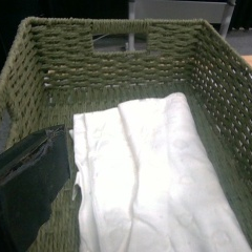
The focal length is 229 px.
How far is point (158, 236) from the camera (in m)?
0.21
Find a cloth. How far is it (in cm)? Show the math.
Pixel: (159, 177)
Edges: (75, 183), (214, 171)
Size in pixels = √((214 - 75)² + (183 - 171)²) = 140 px
Physical size ≈ 15.1 cm
Depth = focal length × physical size / size in pixels = 229 × 15.1 / 140 = 24.7 cm
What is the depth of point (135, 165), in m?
0.26
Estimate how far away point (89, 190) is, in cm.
23.7
